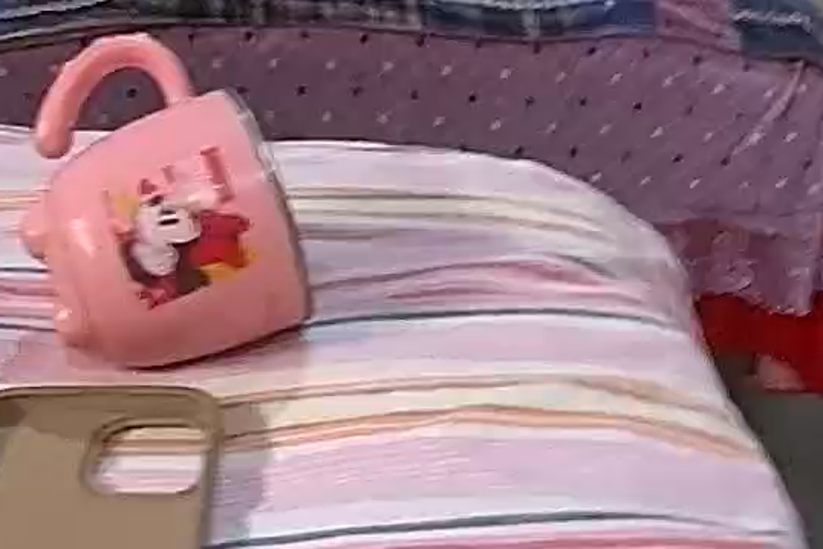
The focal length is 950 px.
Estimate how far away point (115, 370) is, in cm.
28.4
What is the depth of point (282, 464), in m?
0.25
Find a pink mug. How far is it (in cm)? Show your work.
Location: (173, 256)
Edges: (27, 249), (267, 155)
Apparent span = sqrt((267 - 27)**2 + (249 - 155)**2) = 258 px
Physical span ~ 7.5 cm
Depth = focal length * physical span / apparent span = 950 * 7.5 / 258 = 27.6 cm
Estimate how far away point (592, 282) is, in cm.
32.9
